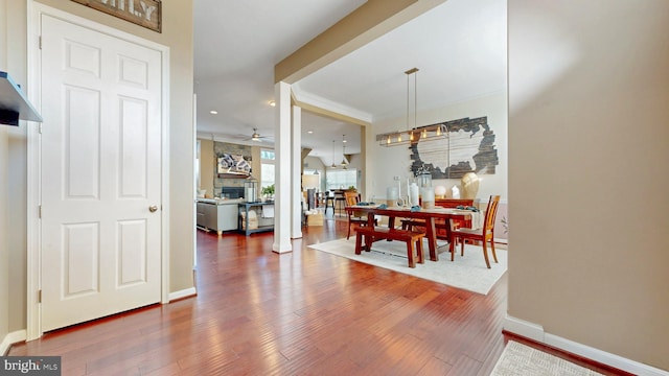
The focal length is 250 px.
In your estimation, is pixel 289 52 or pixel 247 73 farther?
pixel 247 73

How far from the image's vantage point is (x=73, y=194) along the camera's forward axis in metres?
1.82

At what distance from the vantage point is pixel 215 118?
23.1 ft

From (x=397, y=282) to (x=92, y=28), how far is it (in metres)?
3.50

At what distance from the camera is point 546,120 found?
5.28 ft

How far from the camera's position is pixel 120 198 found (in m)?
2.00

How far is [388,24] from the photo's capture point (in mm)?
2508

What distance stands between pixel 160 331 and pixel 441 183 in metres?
5.37

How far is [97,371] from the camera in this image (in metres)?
1.35

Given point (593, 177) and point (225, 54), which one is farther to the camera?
point (225, 54)

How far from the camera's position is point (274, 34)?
319 centimetres

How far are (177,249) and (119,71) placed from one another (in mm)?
1569

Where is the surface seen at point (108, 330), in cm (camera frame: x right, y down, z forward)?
(-163, 103, 177)

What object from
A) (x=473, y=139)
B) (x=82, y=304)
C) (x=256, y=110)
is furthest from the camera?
(x=256, y=110)

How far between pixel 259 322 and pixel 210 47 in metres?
3.58

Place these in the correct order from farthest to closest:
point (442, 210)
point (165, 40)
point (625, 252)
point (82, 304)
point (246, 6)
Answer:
point (442, 210), point (246, 6), point (165, 40), point (82, 304), point (625, 252)

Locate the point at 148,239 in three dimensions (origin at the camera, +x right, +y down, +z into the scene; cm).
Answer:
(-161, 45, 213)

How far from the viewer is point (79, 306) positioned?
1845 millimetres

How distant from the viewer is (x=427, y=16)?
2.71m

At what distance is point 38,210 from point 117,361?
1.18 m

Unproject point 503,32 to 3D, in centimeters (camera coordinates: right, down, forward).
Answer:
(205, -189, 299)

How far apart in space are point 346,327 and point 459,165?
15.0 ft
